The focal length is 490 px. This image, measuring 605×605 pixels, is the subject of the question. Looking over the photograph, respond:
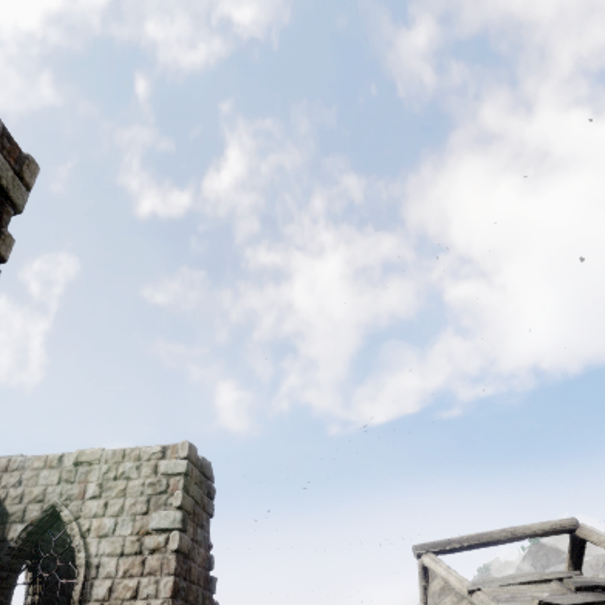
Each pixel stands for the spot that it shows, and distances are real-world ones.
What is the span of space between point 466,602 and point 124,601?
27.2ft

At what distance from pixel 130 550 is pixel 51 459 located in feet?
10.6

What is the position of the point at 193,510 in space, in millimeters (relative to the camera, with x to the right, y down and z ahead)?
(-2515, 4793, 10634)

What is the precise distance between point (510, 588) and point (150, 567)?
8.33 m

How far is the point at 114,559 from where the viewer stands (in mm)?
9450

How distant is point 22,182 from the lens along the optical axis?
18.2 ft

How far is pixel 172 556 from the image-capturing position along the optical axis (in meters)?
9.34

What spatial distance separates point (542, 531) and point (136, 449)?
12304 millimetres

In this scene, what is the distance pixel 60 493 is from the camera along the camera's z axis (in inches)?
416

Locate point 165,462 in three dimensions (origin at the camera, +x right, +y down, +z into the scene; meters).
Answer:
(-3.12, 3.66, 10.63)

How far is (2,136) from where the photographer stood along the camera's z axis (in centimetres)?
535

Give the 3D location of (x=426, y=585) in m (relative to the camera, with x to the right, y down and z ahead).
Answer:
(3.81, 8.81, 14.42)

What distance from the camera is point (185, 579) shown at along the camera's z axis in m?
9.59

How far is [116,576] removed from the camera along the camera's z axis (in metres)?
9.23

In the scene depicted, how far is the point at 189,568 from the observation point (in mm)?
9844

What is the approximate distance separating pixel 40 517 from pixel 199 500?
3.53 metres

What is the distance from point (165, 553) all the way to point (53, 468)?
370cm

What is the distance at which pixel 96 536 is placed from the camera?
9.81m
